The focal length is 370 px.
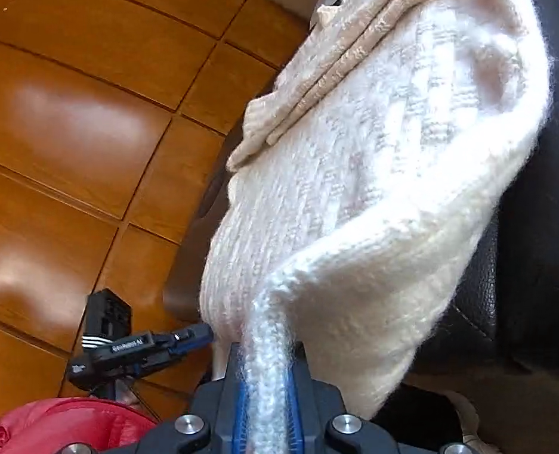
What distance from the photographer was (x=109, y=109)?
3.232ft

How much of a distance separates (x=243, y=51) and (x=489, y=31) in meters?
1.269

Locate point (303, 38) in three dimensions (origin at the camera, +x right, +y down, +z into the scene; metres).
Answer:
(0.105, -0.784, 1.381)

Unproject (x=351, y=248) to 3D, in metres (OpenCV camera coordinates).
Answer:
(0.020, 0.006, 0.098)

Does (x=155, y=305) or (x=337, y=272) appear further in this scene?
(x=155, y=305)

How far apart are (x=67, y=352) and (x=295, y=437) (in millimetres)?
976

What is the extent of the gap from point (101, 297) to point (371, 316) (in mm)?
390

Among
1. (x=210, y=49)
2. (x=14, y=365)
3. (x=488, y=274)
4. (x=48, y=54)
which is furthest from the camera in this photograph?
(x=210, y=49)

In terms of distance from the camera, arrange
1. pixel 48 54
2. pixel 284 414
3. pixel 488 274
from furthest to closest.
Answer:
pixel 48 54 → pixel 488 274 → pixel 284 414

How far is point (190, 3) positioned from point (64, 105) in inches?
24.69

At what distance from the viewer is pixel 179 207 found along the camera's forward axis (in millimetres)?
1030

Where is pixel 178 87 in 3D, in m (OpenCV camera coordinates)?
(-0.322, -0.454, 1.099)

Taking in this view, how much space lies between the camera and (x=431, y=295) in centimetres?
10.8

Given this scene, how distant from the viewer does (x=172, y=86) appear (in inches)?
42.91

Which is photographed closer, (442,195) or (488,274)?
(442,195)

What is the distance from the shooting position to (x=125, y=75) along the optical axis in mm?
1025

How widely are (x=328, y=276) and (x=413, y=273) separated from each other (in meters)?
0.025

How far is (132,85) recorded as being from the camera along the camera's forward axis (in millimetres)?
1030

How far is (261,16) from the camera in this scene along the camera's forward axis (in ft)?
4.322

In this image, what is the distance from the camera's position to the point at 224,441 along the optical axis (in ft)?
0.240

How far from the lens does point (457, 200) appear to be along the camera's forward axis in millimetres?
94

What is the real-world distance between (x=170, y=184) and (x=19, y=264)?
1.614 ft

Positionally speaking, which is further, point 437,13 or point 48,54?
point 48,54
